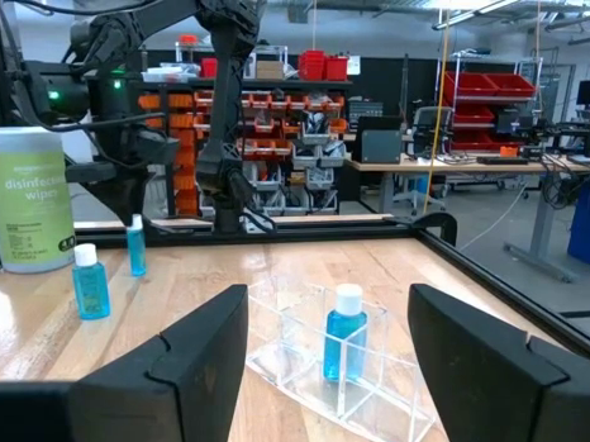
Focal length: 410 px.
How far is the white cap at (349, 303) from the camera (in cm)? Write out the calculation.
Actual size ≈ 2.7 cm
Opposite edges: (349, 284), (349, 315)
Apparent size = 315 - 284 = 31 px
Depth = focal length · actual size / apparent size = 410 · 2.7 / 31 = 35.7 cm
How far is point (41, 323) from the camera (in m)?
0.473
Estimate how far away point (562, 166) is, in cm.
257.9
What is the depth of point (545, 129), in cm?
298.5
